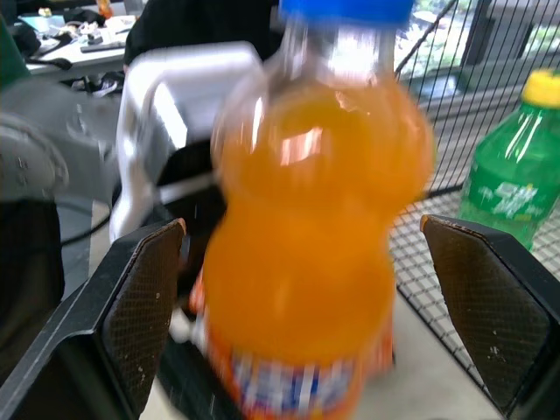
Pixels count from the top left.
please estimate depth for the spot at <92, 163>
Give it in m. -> 0.187 metres.
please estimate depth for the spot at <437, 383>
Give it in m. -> 0.213 metres.
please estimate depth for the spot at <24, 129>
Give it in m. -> 0.180 metres.
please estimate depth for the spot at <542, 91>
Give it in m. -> 0.211 metres.
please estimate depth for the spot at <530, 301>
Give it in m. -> 0.061 metres.
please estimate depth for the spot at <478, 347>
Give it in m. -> 0.076 metres.
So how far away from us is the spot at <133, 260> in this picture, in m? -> 0.068 metres.
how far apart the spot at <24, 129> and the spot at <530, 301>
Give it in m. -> 0.223 metres.
